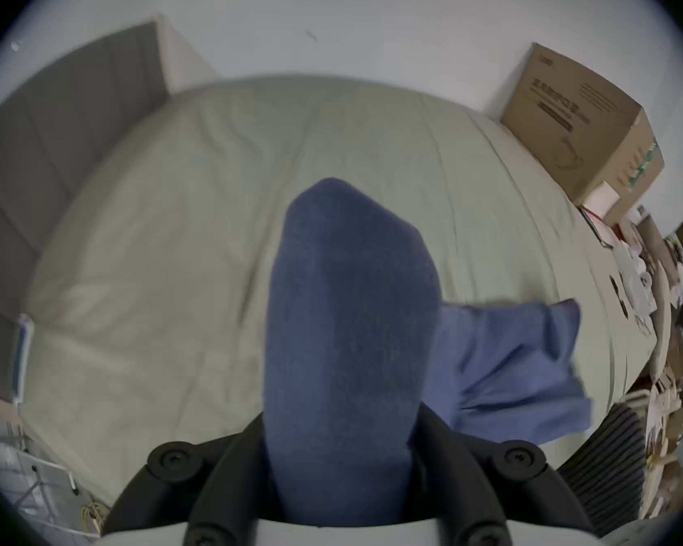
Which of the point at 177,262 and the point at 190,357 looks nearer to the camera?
the point at 190,357

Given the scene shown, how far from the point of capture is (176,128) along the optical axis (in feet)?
1.497

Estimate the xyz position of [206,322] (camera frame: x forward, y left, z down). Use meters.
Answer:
(0.219, 0.145, 0.053)

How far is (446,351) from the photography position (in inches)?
7.97

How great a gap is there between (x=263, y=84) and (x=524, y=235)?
3.071 feet

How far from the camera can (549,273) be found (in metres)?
0.281

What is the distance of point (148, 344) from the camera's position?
0.198 m

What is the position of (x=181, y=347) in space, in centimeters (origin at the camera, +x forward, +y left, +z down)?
(20.2, 17.2, 8.0)

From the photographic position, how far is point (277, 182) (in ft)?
1.078

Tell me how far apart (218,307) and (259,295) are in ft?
0.159

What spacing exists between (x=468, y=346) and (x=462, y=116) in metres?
0.797

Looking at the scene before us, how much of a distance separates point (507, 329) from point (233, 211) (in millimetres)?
378

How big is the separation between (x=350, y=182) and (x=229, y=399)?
1.062 feet

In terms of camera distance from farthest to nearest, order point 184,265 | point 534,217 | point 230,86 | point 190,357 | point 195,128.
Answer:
1. point 230,86
2. point 195,128
3. point 534,217
4. point 184,265
5. point 190,357

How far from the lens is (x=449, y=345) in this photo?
0.205 meters

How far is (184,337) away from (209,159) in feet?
1.097

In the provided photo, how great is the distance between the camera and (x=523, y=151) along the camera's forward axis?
1.816ft

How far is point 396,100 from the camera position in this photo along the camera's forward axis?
60.1 centimetres

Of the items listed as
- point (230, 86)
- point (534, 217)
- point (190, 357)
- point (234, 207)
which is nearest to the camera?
point (190, 357)

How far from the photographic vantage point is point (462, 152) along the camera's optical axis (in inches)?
17.43

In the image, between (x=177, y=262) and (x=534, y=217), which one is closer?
(x=177, y=262)

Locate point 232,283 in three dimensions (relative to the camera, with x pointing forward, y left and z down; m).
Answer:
(0.243, 0.123, 0.012)

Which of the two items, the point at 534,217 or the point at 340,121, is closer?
the point at 534,217
